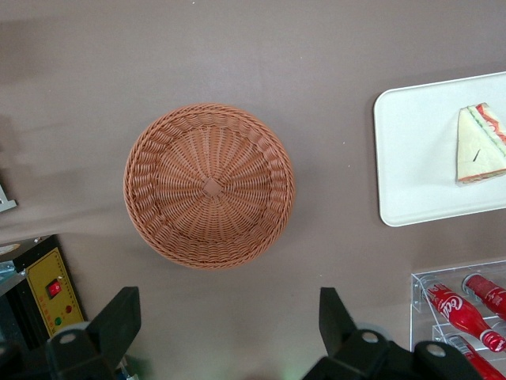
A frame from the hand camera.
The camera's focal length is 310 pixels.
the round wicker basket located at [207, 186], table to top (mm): 57
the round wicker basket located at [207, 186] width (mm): 287
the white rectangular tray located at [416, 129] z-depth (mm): 574
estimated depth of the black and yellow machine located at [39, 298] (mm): 506
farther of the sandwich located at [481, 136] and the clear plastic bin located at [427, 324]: clear plastic bin
